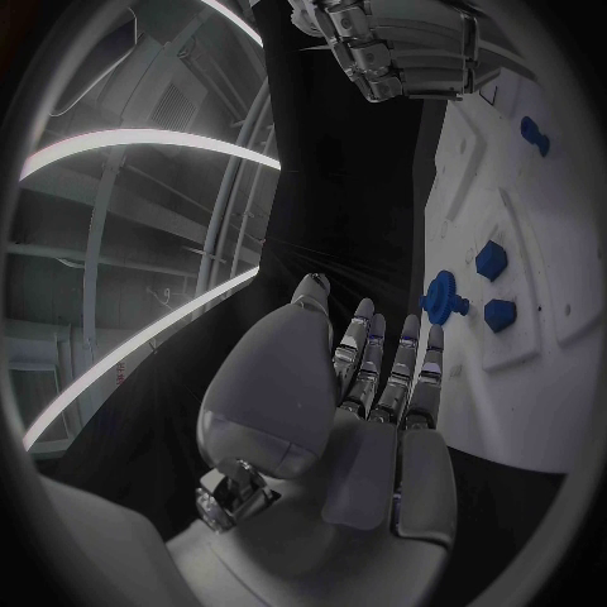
Query: Which is the far one, the spot at 454,285 or the spot at 447,415?
Result: The spot at 454,285
Query: In terms of distance from the camera, does the spot at 178,163 exceed the spot at 454,366?
Result: Yep
Query: Compute the depth of the spot at 166,219 in camera coordinates. Answer in inches.
Result: 66.0 inches
Query: So how far away from us is the spot at 447,364 in this picture, in inches?
Result: 5.5 inches
Query: How far into the scene is the spot at 455,361, counting from the camera, in inches?
Result: 4.9 inches
